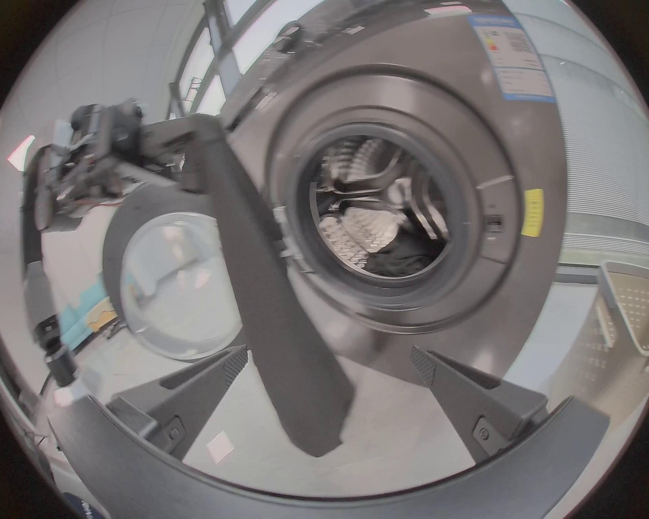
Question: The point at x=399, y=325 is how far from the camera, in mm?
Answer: 334 mm

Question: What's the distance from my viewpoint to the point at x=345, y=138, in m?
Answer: 0.21 m

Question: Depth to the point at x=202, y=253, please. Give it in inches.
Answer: 12 in

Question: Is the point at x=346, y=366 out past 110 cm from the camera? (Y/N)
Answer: N

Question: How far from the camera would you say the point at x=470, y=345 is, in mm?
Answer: 239 mm

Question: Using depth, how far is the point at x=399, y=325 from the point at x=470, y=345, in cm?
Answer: 14 cm

